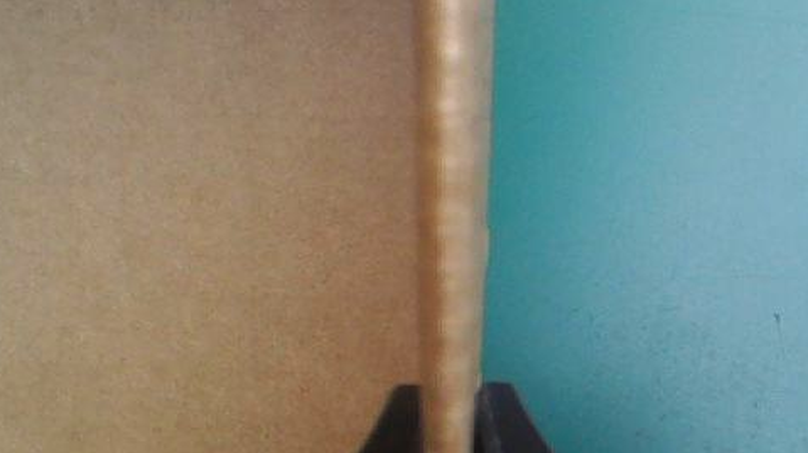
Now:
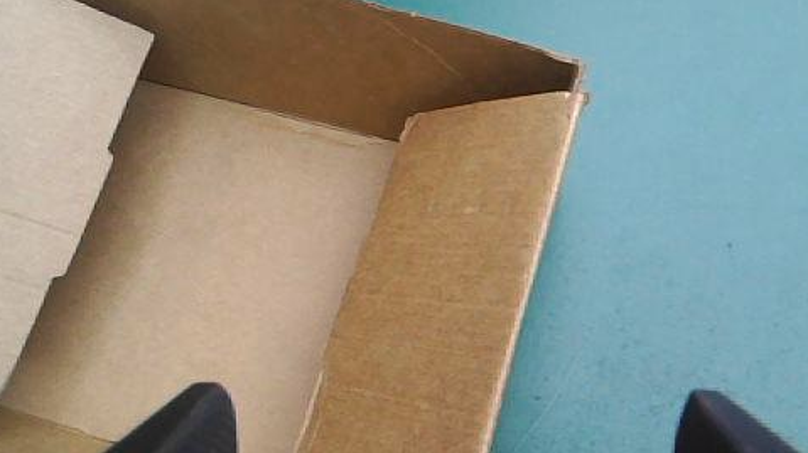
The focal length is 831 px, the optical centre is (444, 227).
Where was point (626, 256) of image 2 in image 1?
[667, 326]
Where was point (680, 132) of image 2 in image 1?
[727, 201]
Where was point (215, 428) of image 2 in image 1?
on the gripper
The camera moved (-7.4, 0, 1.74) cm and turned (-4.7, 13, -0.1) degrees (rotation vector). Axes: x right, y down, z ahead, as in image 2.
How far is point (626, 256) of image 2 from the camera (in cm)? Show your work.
Match in image 1: (667, 326)
Lens distortion: small
Without the rotation = (667, 326) rotated by (4.7, -13, 0.1) degrees = (472, 255)
Shift in x = 472 - 626 = -154 px
Pixels from centre = 472 - 444 = 28 px
Depth = (focal length × move right - pixels from centre × move ahead) / shift = (831 × (-7.4) - 28 × 1.74) / (-154) = (-6149.4 - 48.72) / (-154) = -6198.12 / (-154) = 40.2 cm
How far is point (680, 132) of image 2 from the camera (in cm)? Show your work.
Match in image 1: (727, 201)
Lens distortion: small
Without the rotation = (727, 201) rotated by (4.7, -13, 0.1) degrees = (530, 135)
Shift in x = 530 - 680 = -150 px
Pixels from centre = 530 - 444 = 86 px
Depth = (focal length × move right - pixels from centre × move ahead) / shift = (831 × (-7.4) - 86 × 1.74) / (-150) = (-6149.4 - 149.64) / (-150) = -6299.04 / (-150) = 42.0 cm
